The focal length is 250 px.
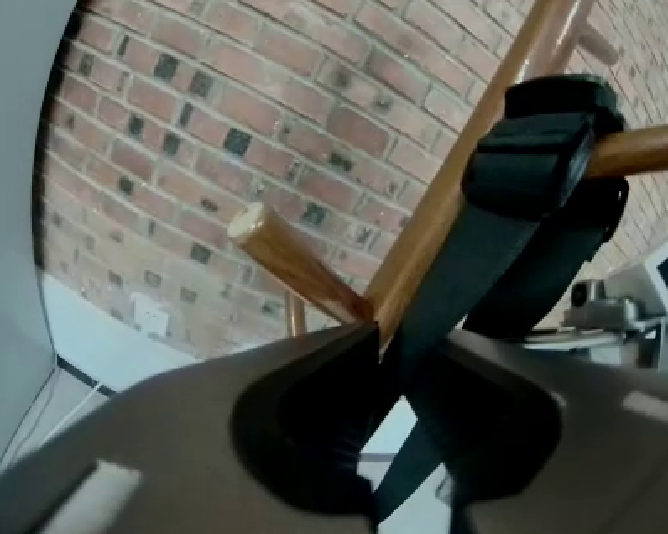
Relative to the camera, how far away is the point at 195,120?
1.221 feet

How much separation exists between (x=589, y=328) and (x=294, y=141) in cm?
44.9

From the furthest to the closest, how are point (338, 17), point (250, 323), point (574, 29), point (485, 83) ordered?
point (250, 323), point (485, 83), point (338, 17), point (574, 29)

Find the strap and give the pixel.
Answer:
(504, 214)

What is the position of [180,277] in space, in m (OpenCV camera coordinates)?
(-0.333, 0.035, 0.540)

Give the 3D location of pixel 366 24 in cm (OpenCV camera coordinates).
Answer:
(3.4, -38.3, 28.5)

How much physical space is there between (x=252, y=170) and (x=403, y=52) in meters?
0.332

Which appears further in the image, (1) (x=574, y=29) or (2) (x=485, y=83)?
(2) (x=485, y=83)

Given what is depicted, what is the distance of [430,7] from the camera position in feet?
0.846

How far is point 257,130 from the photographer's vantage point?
38.4cm

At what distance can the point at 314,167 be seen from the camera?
1.375 ft

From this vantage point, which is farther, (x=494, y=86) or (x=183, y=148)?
(x=183, y=148)

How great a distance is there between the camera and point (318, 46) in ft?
1.012

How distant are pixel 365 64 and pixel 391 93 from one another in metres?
0.067

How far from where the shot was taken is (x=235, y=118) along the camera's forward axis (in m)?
0.373

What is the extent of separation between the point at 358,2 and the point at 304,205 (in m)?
0.367

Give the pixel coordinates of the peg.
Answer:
(660, 145)

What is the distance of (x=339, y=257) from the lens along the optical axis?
518 mm

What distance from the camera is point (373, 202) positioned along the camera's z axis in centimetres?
45.5
